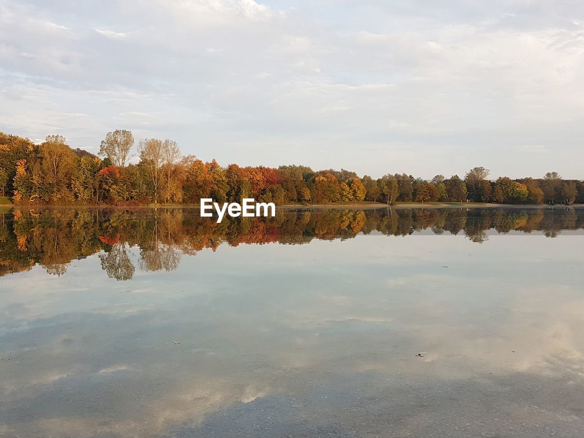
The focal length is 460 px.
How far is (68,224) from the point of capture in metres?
35.1

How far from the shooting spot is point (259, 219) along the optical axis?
155 ft

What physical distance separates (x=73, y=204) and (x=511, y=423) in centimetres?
8067

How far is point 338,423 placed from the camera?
17.7 ft

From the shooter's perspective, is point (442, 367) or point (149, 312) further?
point (149, 312)

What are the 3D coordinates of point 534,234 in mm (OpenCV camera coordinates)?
(16341, 1046, 31669)

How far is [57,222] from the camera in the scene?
3688 centimetres

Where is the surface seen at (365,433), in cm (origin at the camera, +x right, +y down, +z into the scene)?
(81, 236, 519)

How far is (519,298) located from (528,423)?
23.7 feet

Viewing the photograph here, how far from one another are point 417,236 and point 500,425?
2477 cm

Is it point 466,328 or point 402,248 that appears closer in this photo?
point 466,328

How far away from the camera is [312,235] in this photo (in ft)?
96.7

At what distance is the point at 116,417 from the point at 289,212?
60.2 metres

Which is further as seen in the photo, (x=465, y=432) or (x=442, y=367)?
(x=442, y=367)

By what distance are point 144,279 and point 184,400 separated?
869cm

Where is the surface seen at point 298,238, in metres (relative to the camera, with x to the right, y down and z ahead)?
(0.39, 1.15, 26.97)

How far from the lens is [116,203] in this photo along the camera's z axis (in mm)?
79215

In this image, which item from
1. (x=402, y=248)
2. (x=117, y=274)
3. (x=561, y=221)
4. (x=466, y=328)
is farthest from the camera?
(x=561, y=221)

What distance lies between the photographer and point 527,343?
8.45 meters

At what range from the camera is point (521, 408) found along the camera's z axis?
19.5 feet

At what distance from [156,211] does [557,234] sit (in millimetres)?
50113

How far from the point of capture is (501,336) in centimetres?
883

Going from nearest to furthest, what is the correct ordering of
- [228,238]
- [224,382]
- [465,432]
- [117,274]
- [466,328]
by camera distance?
[465,432] → [224,382] → [466,328] → [117,274] → [228,238]
